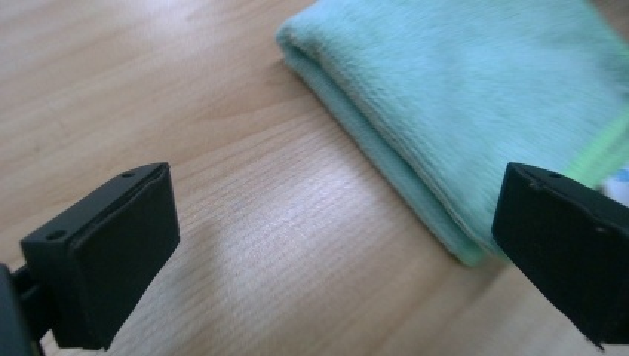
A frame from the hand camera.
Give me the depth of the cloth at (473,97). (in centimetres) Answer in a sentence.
The z-distance from the camera to the cloth at (473,97) is 12.3 cm.
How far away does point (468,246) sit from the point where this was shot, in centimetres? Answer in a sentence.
Point (468,246) sits 11.2 cm from the camera.
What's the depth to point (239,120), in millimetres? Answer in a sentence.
The range from the camera to point (239,120) is 134 mm.
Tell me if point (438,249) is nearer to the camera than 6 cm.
no
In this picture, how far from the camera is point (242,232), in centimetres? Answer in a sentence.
The distance from the camera to point (242,232) is 11.5 cm.
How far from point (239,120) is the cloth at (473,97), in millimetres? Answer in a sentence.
The 3D distance between the cloth at (473,97) and point (239,120) comes to 93 mm.
